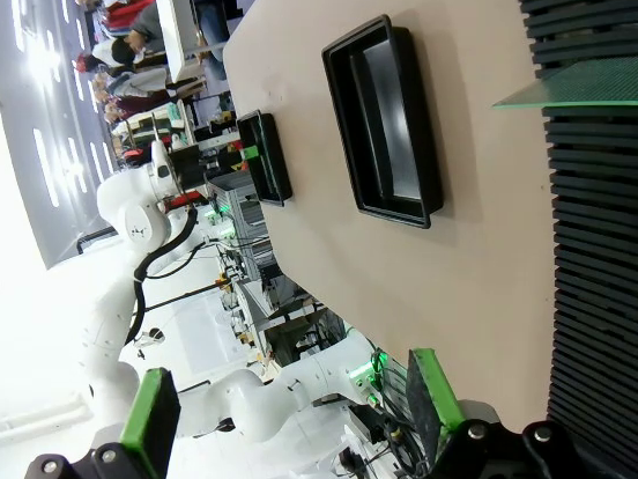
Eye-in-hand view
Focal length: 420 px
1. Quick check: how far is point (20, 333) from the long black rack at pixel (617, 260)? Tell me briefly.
~453.6 centimeters
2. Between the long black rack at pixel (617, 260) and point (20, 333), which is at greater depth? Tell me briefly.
That would be point (20, 333).
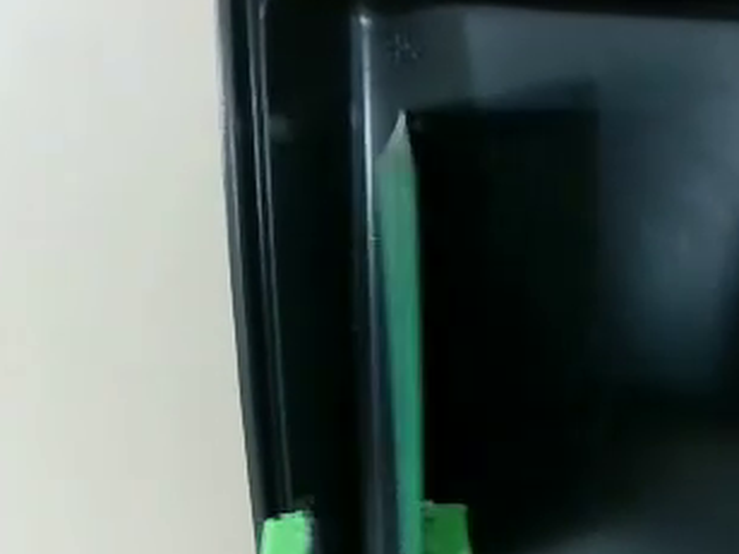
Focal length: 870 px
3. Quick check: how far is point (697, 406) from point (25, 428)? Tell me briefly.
~26.6 centimeters
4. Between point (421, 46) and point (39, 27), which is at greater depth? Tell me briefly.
That would be point (39, 27).
